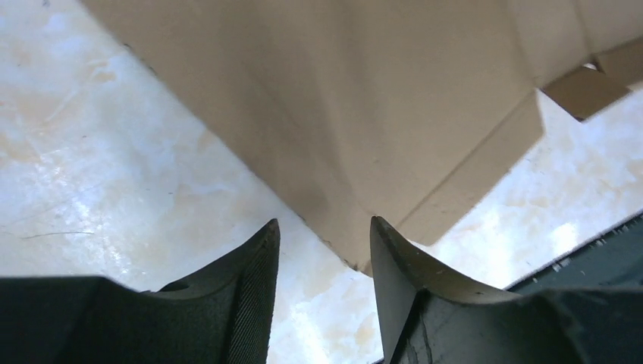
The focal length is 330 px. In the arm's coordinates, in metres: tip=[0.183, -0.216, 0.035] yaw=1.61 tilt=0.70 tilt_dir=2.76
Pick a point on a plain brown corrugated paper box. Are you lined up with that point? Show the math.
Plain brown corrugated paper box: at (365, 95)
Going straight down, the gripper lands at: (310, 206)
Error right in the picture ≈ 0.029 m
Error up in the picture ≈ 0.058 m
Picture right, in the arm's axes = (cos(yaw), sin(yaw)) = (cos(1.61), sin(1.61)) = (-0.039, 0.999)
Picture up, in the arm's axes = (-sin(yaw), cos(yaw)) = (-0.999, -0.039)
Move = error right × picture right + error up × picture up = 0.029 × (-0.039, 0.999) + 0.058 × (-0.999, -0.039) = (-0.059, 0.027) m
Goal = tip + move = (0.183, -0.216) + (-0.059, 0.027) = (0.124, -0.189) m
Distance to move = √((-0.059)² + 0.027²) = 0.065 m
Lined up (within 0.02 m)? 0.065 ≥ 0.02, so no
